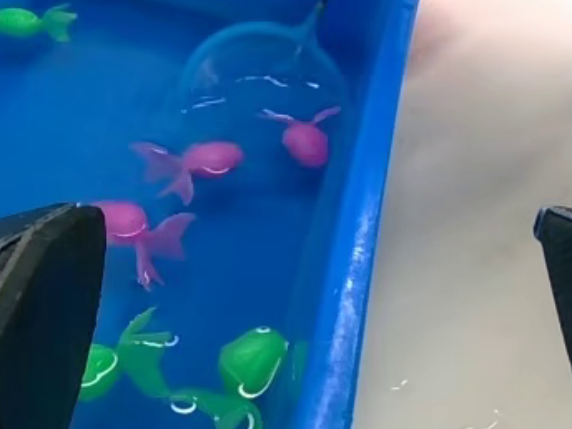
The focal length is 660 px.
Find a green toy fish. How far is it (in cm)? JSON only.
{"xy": [248, 361], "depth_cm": 18.8}
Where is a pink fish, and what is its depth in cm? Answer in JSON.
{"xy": [212, 160], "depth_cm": 25.0}
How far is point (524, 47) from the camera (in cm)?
42.3
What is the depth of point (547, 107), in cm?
37.8
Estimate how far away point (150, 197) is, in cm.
24.0
